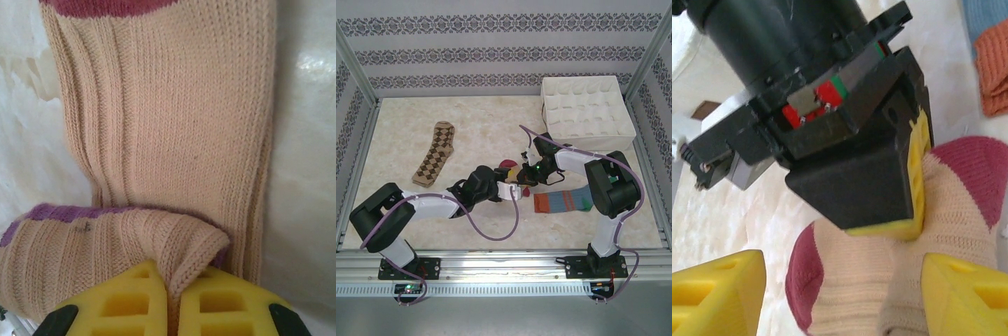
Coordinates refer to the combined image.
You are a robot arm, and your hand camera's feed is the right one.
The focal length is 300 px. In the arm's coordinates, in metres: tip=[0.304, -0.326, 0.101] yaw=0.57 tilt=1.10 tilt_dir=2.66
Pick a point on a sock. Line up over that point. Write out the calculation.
Sock: at (861, 277)
Spot straight below the gripper: (964, 277)
Gap right in the picture: about -0.057 m
Gap up in the picture: about 0.001 m
Picture right, in the arm's axes = (cos(yaw), sin(yaw)) = (cos(0.57), sin(0.57)) = (0.842, 0.540)
Picture up, in the arm's axes = (-sin(yaw), cos(yaw)) = (-0.540, 0.842)
Move = gap right * picture right + gap up * picture up = -0.057 * (0.842, 0.540) + 0.001 * (-0.540, 0.842) = (-0.049, -0.030) m
New position = tip + move = (0.304, -0.326) + (-0.049, -0.030) = (0.255, -0.356) m
Length of the move = sqrt((-0.049)^2 + (-0.030)^2) = 0.057 m
Already lined up (within 0.02 m)? 0.057 >= 0.02, so no
